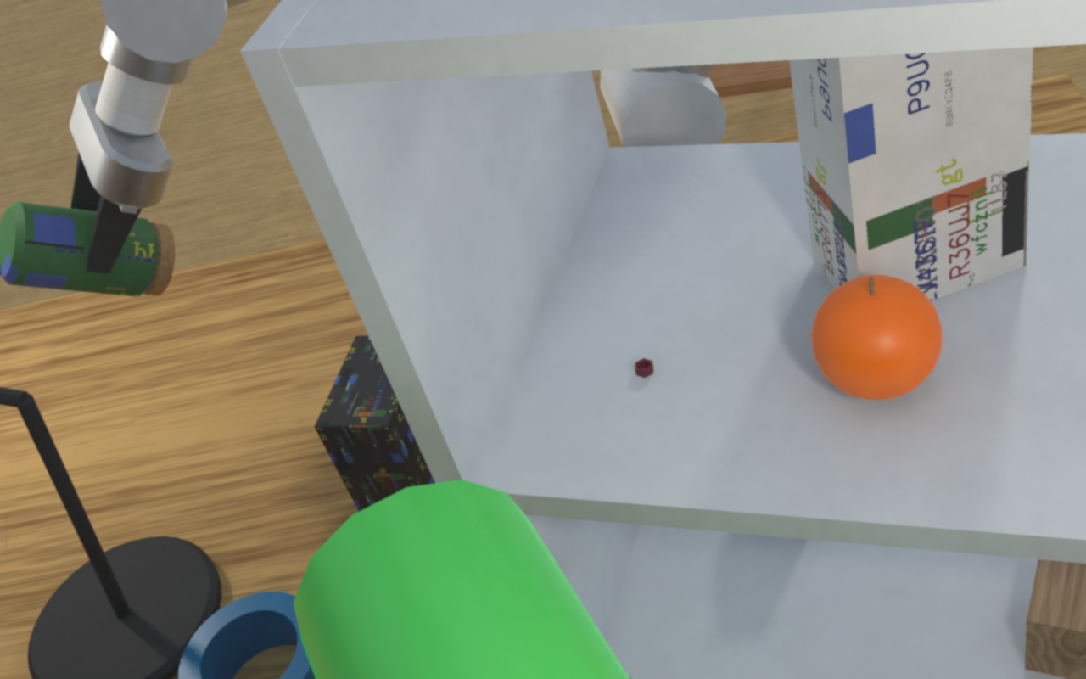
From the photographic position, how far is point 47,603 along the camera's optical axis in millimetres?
1044

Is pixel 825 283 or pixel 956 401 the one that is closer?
pixel 956 401

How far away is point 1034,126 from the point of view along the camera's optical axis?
1.224m

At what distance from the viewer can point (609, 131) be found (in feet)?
9.288

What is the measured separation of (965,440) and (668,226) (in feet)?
0.821

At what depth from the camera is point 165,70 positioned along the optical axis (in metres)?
0.954

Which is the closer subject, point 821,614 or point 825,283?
point 825,283

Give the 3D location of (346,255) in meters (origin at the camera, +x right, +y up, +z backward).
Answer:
(-0.088, 0.037, -0.553)

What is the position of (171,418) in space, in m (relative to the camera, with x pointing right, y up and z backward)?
(-0.364, -0.077, -1.213)

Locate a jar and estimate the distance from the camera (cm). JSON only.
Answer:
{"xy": [65, 249], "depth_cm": 101.4}

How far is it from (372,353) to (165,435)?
13.01 inches

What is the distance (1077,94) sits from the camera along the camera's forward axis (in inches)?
49.04

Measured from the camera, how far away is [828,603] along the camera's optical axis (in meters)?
0.866

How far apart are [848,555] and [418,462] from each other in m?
0.330

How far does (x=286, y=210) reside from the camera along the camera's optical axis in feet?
9.565

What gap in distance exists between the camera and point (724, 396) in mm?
662

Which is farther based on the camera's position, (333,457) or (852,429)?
(333,457)

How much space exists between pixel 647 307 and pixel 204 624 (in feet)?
1.492
